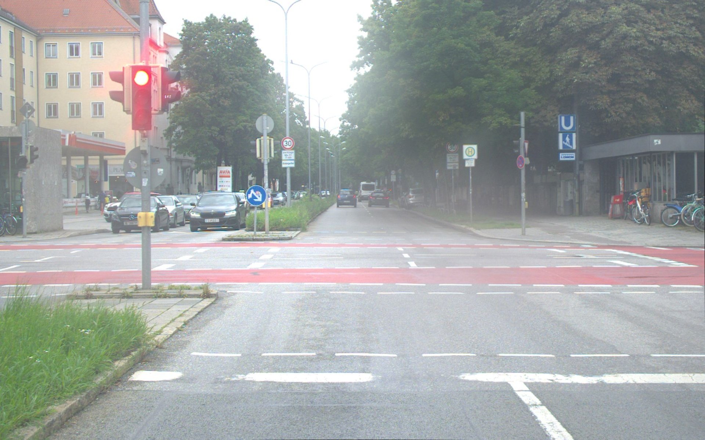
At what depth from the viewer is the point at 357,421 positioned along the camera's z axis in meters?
8.11

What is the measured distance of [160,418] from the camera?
8.25 m

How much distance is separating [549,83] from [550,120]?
1.59 metres

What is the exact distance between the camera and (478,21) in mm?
59075

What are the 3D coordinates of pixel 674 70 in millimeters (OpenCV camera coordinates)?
(14244, -6346, 55261)

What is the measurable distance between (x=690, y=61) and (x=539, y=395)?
158ft

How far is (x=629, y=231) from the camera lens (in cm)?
3963

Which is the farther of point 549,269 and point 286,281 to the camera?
point 549,269

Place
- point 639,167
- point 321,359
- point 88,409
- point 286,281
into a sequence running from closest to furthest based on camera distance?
point 88,409
point 321,359
point 286,281
point 639,167

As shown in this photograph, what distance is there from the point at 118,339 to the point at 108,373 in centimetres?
104

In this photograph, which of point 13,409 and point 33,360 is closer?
point 13,409

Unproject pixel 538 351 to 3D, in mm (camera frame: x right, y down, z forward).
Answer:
(1767, 1269, 11835)

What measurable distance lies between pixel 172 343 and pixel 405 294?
7018 millimetres

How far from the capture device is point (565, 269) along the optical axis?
22.9 metres

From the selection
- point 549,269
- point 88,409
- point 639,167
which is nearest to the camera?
point 88,409

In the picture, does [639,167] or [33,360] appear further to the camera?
[639,167]

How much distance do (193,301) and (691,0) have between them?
43.6m

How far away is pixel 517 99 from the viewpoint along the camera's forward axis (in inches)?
2100

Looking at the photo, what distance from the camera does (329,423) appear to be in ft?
26.1

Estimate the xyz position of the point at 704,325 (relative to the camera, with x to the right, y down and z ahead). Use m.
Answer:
(3.92, 1.21, 13.93)

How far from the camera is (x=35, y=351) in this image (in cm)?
867

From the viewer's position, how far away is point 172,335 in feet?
41.0

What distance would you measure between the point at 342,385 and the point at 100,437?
2.52 metres
